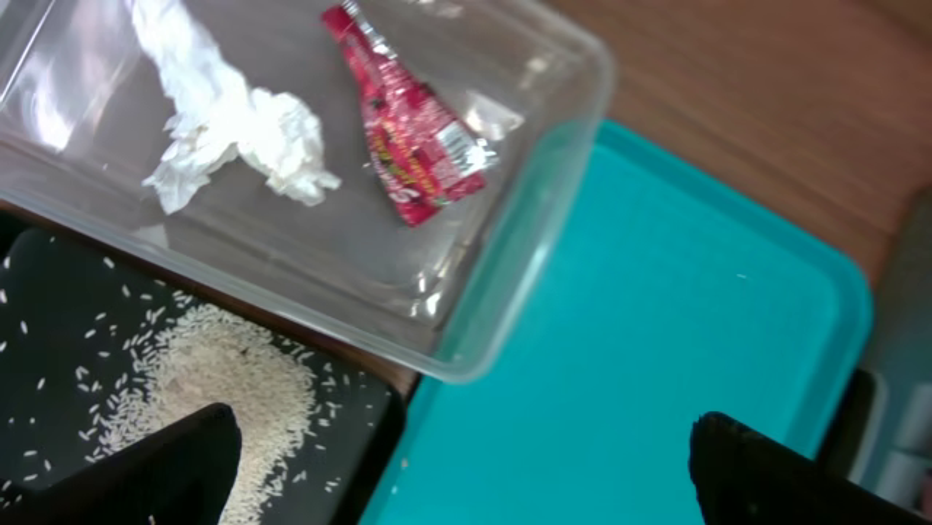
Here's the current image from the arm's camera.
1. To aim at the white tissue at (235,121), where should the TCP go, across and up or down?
left by 4.9 inches, up by 1.2 inches
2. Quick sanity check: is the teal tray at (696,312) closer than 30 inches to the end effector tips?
yes
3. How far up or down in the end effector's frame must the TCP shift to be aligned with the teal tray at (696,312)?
down by 4.8 inches
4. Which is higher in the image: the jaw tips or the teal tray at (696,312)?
the teal tray at (696,312)
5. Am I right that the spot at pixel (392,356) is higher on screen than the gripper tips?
yes
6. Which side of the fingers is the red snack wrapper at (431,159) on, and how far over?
left by 0.9 inches
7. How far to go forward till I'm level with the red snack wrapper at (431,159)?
8.9 inches
